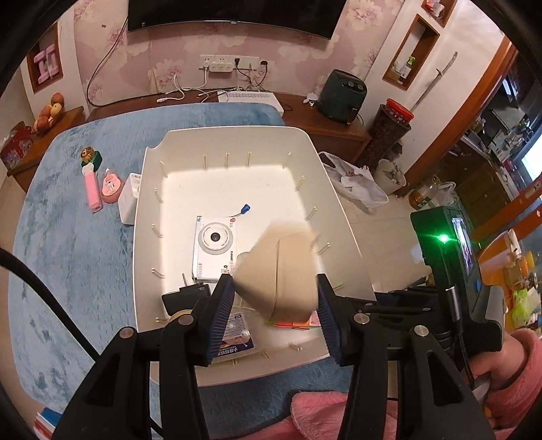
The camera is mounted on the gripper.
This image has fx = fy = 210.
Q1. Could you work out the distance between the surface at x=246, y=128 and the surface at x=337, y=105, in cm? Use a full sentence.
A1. The surface at x=337, y=105 lies at a distance from the surface at x=246, y=128 of about 100.1 cm.

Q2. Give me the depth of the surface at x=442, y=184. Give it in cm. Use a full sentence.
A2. Looking through the camera, the surface at x=442, y=184 is about 141.3 cm away.

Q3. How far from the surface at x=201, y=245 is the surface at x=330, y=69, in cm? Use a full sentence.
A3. The direct distance between the surface at x=330, y=69 and the surface at x=201, y=245 works out to 136.1 cm.

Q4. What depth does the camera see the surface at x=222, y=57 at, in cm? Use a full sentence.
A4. From the lens, the surface at x=222, y=57 is about 83.7 cm away.

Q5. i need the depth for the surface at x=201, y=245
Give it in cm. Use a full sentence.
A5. The range from the camera to the surface at x=201, y=245 is 25.6 cm.

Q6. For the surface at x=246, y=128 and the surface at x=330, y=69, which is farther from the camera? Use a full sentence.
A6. Of the surface at x=246, y=128 and the surface at x=330, y=69, the more distant from the viewpoint is the surface at x=330, y=69.

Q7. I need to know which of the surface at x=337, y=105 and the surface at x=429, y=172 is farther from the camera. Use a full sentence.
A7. Between the surface at x=337, y=105 and the surface at x=429, y=172, the greater distance from the camera belongs to the surface at x=429, y=172.

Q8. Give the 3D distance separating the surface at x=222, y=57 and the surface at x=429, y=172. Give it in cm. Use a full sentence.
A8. From the surface at x=222, y=57 to the surface at x=429, y=172 it is 162.1 cm.

